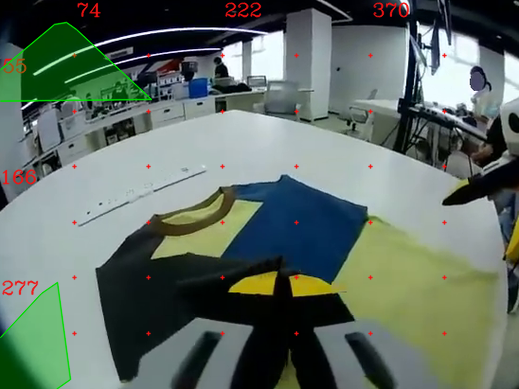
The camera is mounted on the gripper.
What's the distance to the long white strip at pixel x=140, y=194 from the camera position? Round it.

0.3 m.

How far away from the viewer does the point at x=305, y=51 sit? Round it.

3.5 m.

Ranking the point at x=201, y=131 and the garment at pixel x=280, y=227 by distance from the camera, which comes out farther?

The point at x=201, y=131.

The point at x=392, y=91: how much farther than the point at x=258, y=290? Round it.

3.3 m.

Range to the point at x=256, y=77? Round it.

4.1 m.

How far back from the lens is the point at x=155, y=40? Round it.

4.1 m.

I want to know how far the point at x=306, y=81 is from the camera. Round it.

3.8 m.

